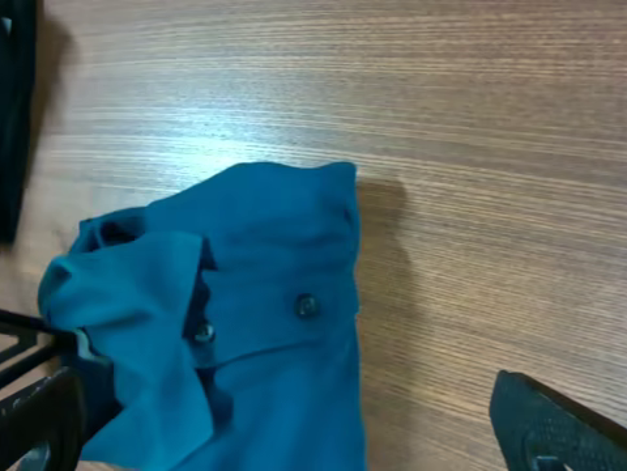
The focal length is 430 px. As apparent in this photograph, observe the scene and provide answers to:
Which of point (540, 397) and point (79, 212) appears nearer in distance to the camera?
point (540, 397)

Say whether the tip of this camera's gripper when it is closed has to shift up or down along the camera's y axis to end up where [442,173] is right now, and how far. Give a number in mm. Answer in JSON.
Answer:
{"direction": "up", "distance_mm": 73}

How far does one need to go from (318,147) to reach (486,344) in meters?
0.167

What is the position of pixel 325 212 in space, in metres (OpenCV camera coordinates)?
(0.007, -0.013, 0.243)

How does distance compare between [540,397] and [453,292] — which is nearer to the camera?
[540,397]

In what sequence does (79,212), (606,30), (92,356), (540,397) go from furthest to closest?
1. (79,212)
2. (92,356)
3. (606,30)
4. (540,397)

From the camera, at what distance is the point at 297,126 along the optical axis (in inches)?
12.01

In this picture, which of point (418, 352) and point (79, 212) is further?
point (79, 212)

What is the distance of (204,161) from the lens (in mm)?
332

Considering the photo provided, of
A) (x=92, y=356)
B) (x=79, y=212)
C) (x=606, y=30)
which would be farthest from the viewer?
(x=79, y=212)

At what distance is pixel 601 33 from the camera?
9.48 inches

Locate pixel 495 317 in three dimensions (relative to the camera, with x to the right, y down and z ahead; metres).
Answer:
(0.108, 0.049, 0.256)

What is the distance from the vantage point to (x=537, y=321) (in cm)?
24.8

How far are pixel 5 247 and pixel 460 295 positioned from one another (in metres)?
0.432

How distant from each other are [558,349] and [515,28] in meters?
0.190

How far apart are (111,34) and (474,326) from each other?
0.382m

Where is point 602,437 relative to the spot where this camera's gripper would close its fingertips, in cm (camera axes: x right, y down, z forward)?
(4.8, -0.4, -2.9)

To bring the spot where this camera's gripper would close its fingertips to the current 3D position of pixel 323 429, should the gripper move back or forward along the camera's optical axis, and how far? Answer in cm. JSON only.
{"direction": "forward", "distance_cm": 15.1}

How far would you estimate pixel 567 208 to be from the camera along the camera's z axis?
0.244m

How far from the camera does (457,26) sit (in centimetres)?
26.8

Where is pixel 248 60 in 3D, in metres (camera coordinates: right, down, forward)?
(-0.050, -0.133, 0.321)

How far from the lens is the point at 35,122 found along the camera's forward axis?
40.5 centimetres

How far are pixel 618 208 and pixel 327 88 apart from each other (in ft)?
0.626

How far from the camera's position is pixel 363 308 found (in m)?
0.284

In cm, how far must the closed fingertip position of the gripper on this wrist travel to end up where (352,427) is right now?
17.3

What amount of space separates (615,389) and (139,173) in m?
0.362

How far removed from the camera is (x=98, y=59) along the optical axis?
377 mm
